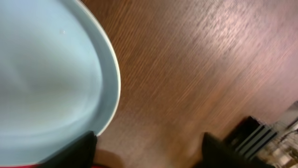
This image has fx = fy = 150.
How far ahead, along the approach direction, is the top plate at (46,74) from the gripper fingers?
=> 0.065 m.
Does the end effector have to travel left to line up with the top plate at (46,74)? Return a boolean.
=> True
